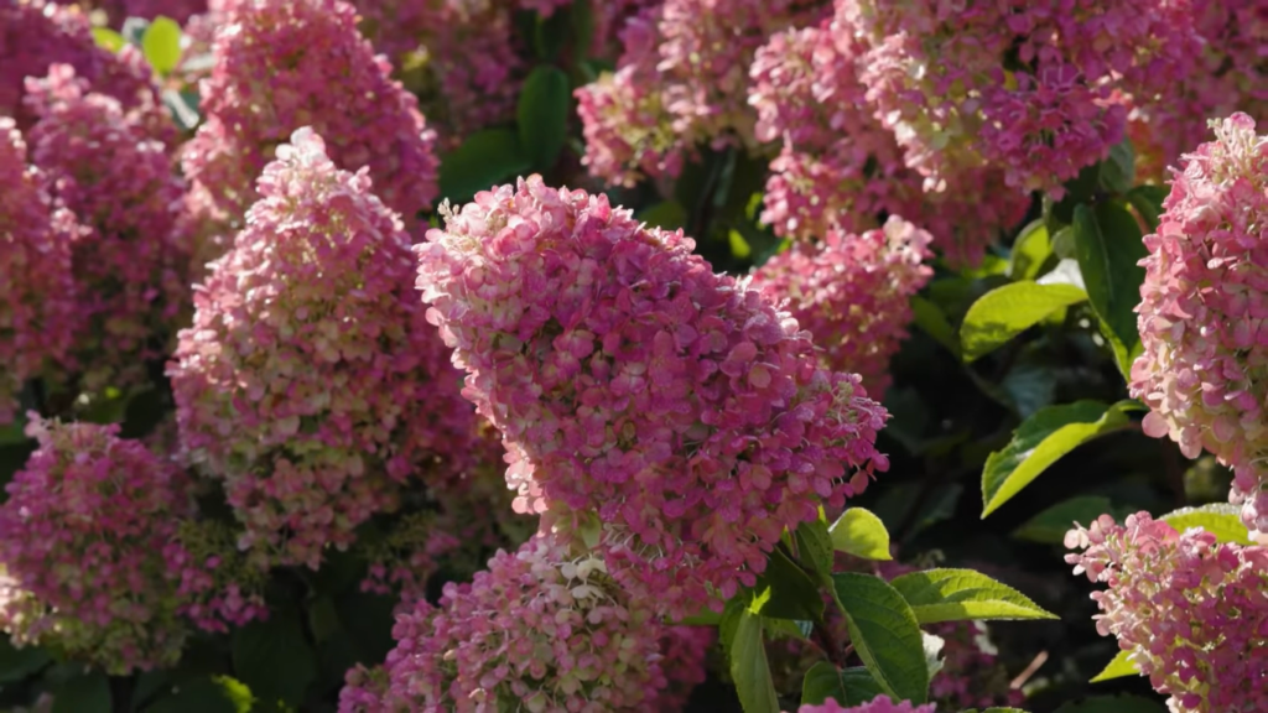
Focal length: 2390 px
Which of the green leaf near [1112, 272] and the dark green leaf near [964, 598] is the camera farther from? The green leaf.
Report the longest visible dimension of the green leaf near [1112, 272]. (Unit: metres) Approximately 0.092 metres.
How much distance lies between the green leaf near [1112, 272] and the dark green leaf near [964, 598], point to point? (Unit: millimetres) Approximately 258 millimetres.
